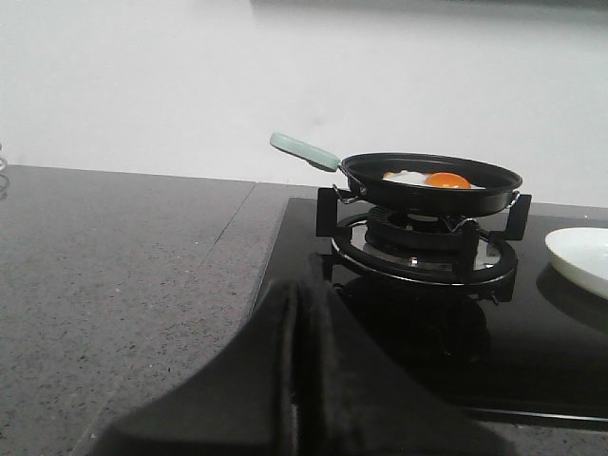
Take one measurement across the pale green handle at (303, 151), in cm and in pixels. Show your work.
Real size ≈ 6.4 cm
Edges: (270, 136), (339, 167)
Apparent size = sqrt((339 - 270)^2 + (167 - 136)^2) = 76 px
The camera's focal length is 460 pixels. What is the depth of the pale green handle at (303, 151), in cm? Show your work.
Depth = focal length * real size / apparent size = 460 * 6.4 / 76 = 38.7 cm
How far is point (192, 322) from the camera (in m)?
0.328
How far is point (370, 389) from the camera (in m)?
0.070
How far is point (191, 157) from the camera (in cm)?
75.0
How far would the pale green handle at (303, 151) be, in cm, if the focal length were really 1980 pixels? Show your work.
Depth = focal length * real size / apparent size = 1980 * 6.4 / 76 = 166.7 cm
